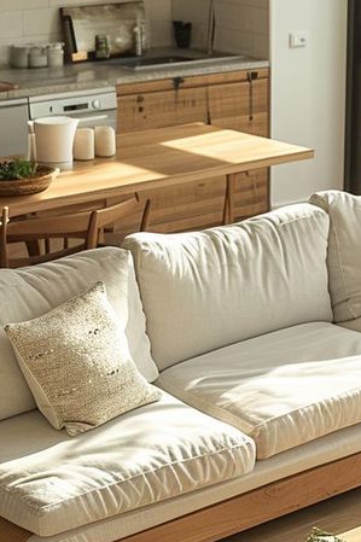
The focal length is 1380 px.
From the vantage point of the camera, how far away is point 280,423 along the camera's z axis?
14.7ft

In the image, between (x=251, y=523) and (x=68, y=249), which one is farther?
(x=68, y=249)

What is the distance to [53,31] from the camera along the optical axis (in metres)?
8.00

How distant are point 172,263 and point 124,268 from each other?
23 cm

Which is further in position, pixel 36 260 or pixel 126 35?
pixel 126 35

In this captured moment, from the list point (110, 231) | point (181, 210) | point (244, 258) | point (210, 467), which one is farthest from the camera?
point (181, 210)

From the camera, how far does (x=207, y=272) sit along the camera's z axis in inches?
199

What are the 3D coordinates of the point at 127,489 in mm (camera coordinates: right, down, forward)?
(-155, 641, 4083)

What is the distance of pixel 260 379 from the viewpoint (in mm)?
4747

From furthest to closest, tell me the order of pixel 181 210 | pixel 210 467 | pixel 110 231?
pixel 181 210 → pixel 110 231 → pixel 210 467

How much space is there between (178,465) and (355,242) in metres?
1.60

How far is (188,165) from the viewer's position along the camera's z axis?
6008 mm

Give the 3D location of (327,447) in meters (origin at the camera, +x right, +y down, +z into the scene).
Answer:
(0.49, 0.59, 4.62)

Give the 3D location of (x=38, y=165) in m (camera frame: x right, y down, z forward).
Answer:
(-0.59, -0.44, 5.77)

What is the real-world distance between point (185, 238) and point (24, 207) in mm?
762

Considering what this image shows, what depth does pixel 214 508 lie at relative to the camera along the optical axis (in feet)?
14.3

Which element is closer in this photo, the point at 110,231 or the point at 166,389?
the point at 166,389

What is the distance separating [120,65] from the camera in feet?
25.6

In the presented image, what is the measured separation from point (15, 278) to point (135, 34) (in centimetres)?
387

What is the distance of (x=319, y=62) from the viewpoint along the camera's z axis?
26.5ft

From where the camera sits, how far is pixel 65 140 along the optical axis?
5.95 meters

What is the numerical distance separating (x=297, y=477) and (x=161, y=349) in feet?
2.28

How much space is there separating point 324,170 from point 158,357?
3634 mm
